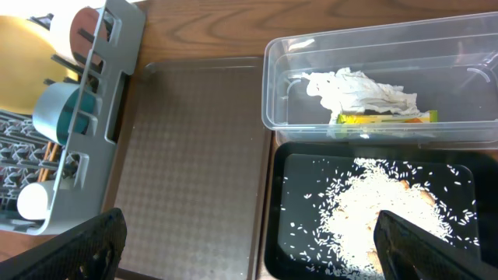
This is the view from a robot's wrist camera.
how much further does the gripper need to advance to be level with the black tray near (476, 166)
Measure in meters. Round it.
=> 0.21 meters.
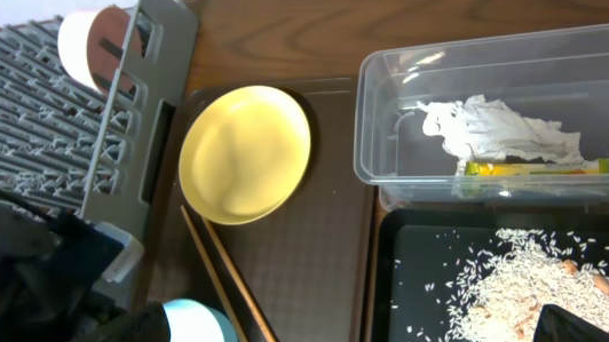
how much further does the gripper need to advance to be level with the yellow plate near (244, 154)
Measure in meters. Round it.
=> 0.39 meters.
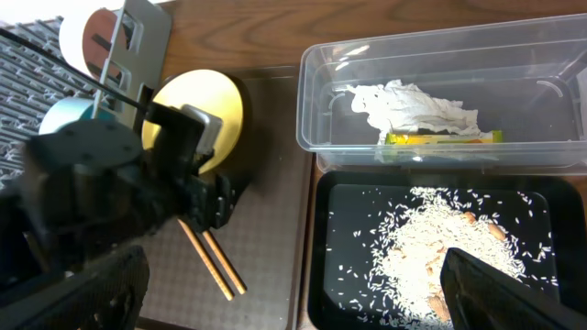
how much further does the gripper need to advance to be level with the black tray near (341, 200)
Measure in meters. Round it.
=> 0.27 meters.
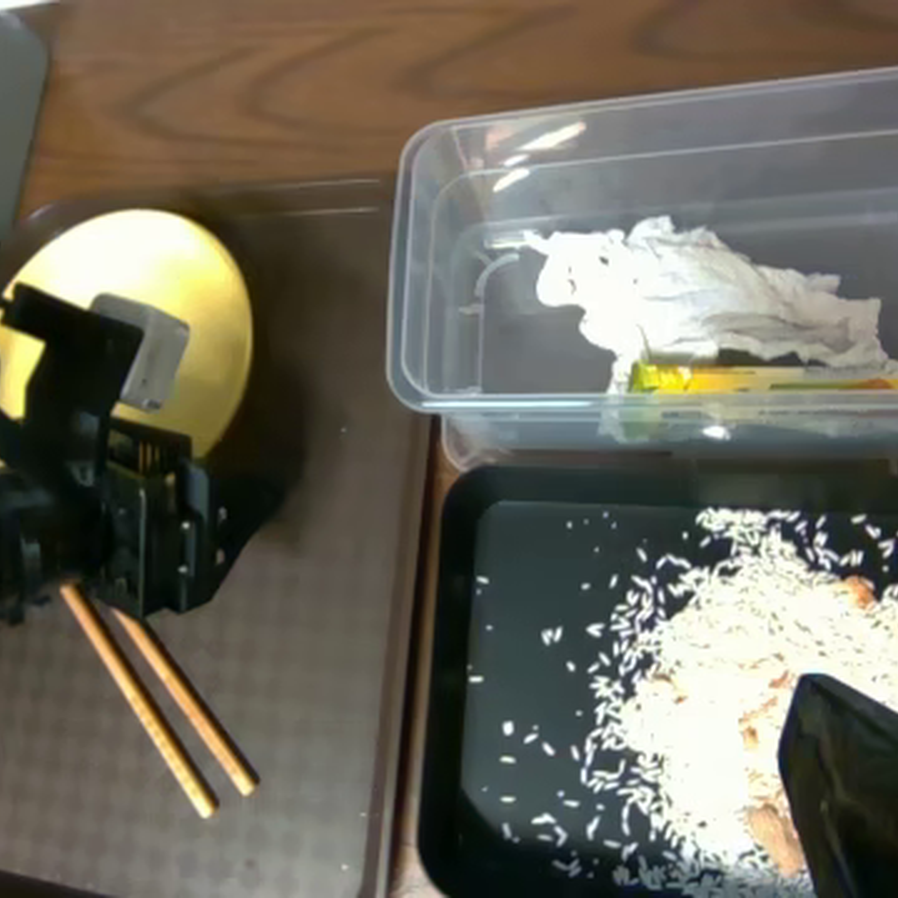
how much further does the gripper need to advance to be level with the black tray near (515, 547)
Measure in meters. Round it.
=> 0.27 meters.
